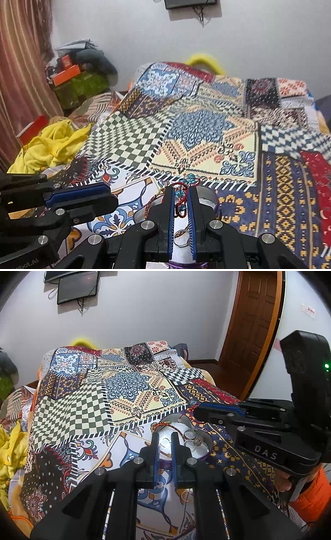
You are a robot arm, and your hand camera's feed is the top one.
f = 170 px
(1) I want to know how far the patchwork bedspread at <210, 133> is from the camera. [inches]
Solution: I'd say 11.4 in.
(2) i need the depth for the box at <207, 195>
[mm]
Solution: Close to 180 mm.
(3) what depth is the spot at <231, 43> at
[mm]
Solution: The camera is 1087 mm from the spot at <231, 43>.
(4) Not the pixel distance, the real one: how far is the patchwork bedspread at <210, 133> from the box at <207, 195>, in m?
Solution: About 0.135 m, straight-line.
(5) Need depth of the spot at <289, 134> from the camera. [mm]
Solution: About 274 mm from the camera.
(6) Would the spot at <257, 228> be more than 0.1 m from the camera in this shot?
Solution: Yes
